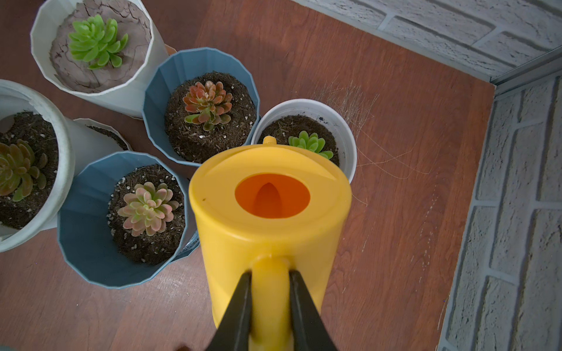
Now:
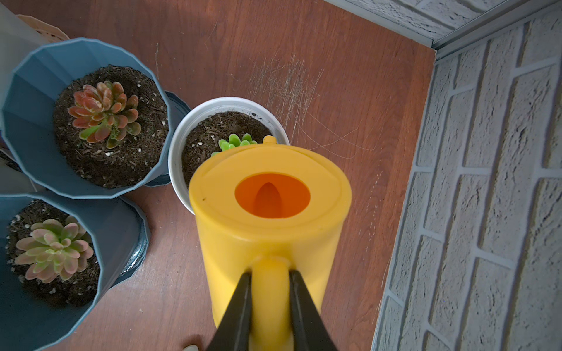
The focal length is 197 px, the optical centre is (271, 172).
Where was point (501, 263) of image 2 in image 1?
out of view
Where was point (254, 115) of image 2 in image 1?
[321, 119]
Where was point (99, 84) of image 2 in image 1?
[207, 82]
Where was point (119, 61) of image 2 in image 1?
[222, 68]
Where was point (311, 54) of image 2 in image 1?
[367, 81]
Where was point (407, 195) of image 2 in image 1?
[466, 228]
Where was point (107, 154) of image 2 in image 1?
[200, 137]
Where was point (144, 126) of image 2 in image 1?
[232, 118]
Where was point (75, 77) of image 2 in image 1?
[187, 78]
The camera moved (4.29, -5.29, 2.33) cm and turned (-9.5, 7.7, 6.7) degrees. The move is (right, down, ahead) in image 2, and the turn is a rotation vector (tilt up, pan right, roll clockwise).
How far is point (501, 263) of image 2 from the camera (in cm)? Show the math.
Match in image 1: out of view, so can't triangulate
Estimated depth: about 28.2 cm
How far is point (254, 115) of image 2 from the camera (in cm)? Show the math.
Match in image 1: (321, 119)
Lens distortion: small
Corrected for the turn = (321, 119) rotated by (9.5, -7.7, -6.7) degrees = (287, 79)
Disparity in y = 79 - 115 = -36 px
Pixels from centre = 79 - 172 = -93 px
Depth = (focal length * move down - pixels from centre * move ahead) / disparity = (197 * (-5.29) - (-93) * 2.33) / (-36) = (-1042.13 - (-216.69)) / (-36) = -825.44 / (-36) = 22.9 cm
